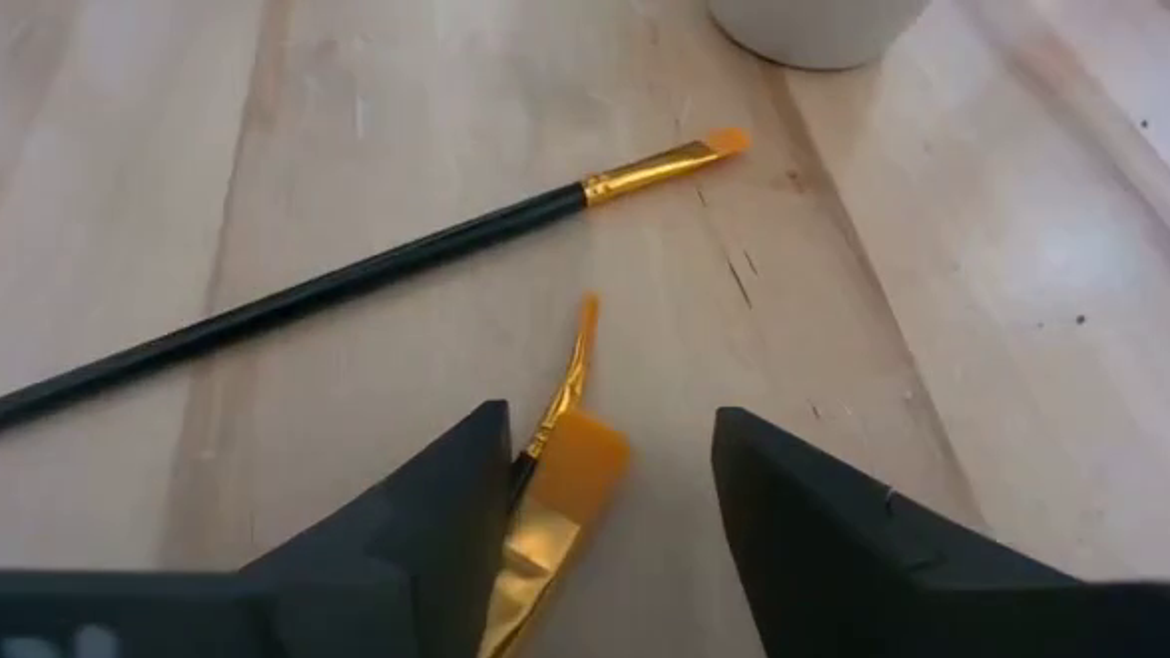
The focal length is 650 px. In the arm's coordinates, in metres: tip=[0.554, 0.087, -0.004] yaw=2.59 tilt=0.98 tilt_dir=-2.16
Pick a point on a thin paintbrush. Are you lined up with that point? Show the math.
Thin paintbrush: at (489, 230)
Going straight down, the gripper lands at: (623, 472)
Offset right in the picture ≈ -0.025 m
Offset up in the picture ≈ 0.043 m
Picture right, in the arm's axes = (cos(yaw), sin(yaw)) = (cos(2.59), sin(2.59)) = (-0.852, 0.524)
Picture up, in the arm's axes = (-sin(yaw), cos(yaw)) = (-0.524, -0.852)
Move = offset right * picture right + offset up * picture up = -0.025 * (-0.852, 0.524) + 0.043 * (-0.524, -0.852) = (-0.001, -0.050) m
New position = tip + move = (0.554, 0.087) + (-0.001, -0.050) = (0.553, 0.037) m
Distance to move = sqrt((-0.001)^2 + (-0.050)^2) = 0.050 m
Lined up (within 0.02 m)? 0.050 >= 0.02, so no
